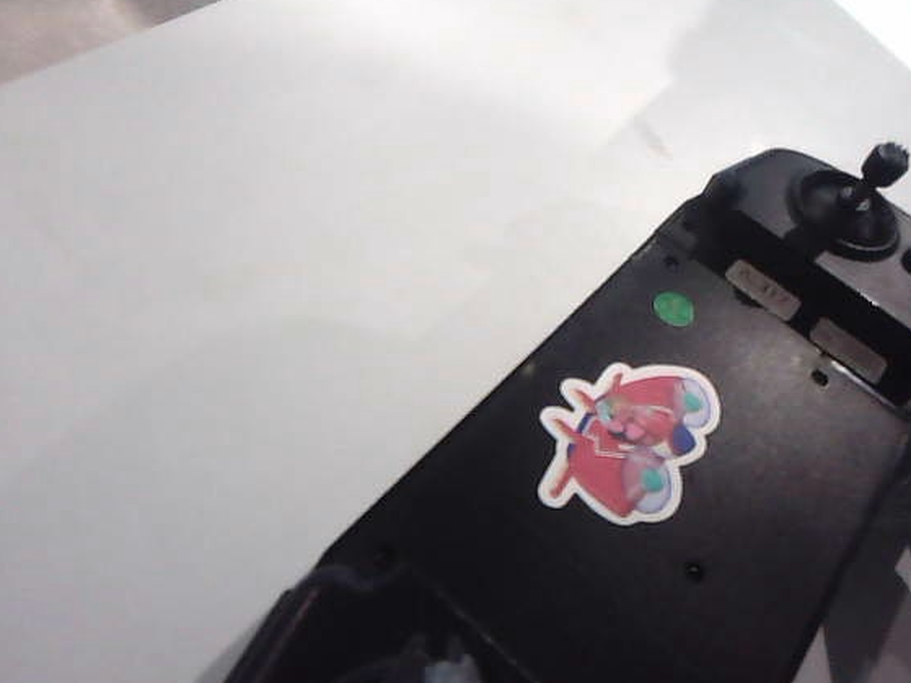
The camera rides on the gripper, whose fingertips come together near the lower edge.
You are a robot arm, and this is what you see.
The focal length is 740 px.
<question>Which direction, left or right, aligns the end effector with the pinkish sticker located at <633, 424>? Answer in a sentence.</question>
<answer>For alignment with the pinkish sticker located at <633, 424>, the direction of travel is right.</answer>
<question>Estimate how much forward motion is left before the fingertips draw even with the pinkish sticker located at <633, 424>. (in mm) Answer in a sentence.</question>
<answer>Counting only the direction the gripper points, the pinkish sticker located at <633, 424> is ahead of the jaw tips by 77 mm.</answer>
